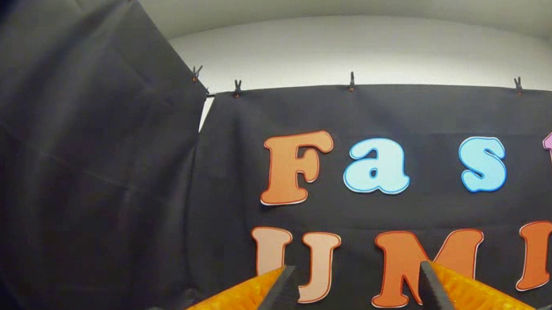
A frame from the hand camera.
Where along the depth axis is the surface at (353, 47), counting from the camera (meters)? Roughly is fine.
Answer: 2.03 meters
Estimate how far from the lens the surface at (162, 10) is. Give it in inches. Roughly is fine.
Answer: 98 inches
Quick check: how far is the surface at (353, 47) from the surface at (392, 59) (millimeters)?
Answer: 389 millimeters
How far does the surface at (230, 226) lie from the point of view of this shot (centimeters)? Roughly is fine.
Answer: 88 centimeters
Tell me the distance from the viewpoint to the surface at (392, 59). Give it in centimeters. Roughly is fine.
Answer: 184 centimeters
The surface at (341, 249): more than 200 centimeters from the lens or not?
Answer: no
